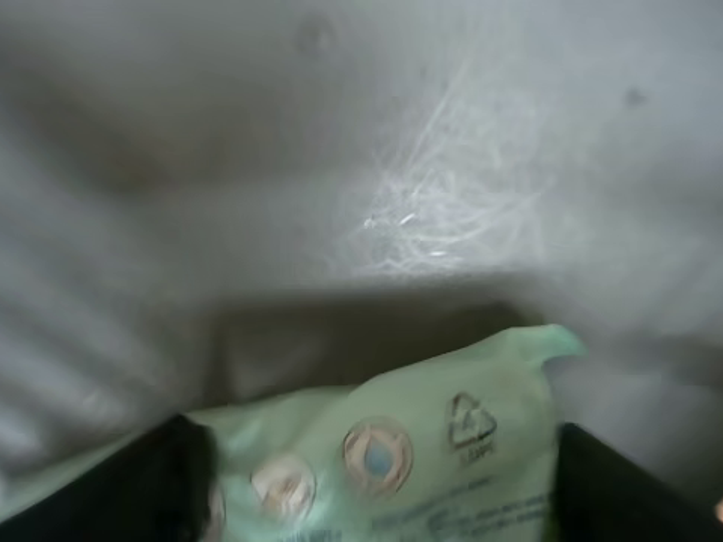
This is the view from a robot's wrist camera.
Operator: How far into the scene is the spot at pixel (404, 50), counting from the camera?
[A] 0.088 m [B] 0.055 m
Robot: [A] 0.088 m
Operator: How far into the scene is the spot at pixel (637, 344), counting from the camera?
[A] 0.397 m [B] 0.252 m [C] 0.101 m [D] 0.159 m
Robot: [C] 0.101 m
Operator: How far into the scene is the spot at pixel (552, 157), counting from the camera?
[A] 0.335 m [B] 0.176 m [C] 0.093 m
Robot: [C] 0.093 m
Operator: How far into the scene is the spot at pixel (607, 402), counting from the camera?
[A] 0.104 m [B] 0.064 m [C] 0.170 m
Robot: [A] 0.104 m
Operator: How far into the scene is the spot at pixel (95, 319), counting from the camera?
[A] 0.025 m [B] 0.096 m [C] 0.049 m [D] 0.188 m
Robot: [B] 0.096 m
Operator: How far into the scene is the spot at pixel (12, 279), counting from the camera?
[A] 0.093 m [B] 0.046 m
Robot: [A] 0.093 m
